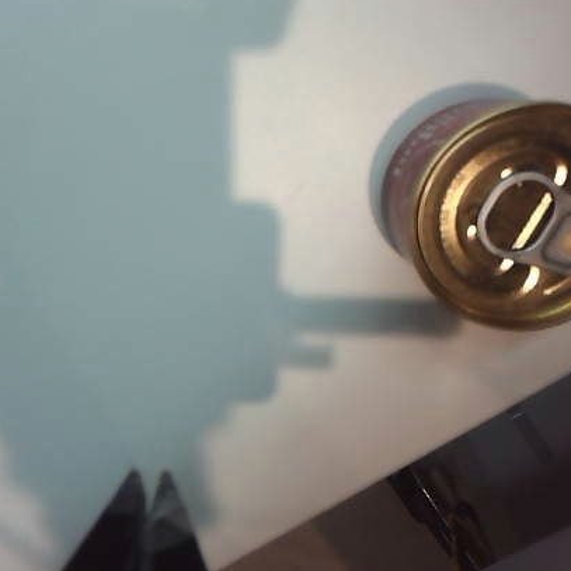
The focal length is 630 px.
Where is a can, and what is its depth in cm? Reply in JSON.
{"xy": [512, 201], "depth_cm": 15.0}
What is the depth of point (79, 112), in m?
0.183
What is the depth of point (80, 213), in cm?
19.0
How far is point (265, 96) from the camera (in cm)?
17.9
